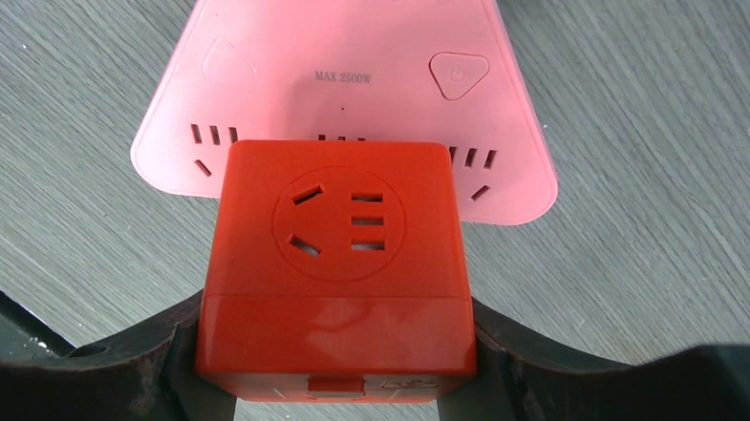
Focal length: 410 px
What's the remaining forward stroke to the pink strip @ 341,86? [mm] 27 mm in the pointing direction.
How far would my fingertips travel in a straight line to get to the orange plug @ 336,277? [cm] My estimate: 5.6 cm.
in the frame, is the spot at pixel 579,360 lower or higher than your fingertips The spot at pixel 579,360 is lower in the frame.
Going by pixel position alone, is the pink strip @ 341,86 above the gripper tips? Yes.
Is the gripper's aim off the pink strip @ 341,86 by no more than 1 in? No.
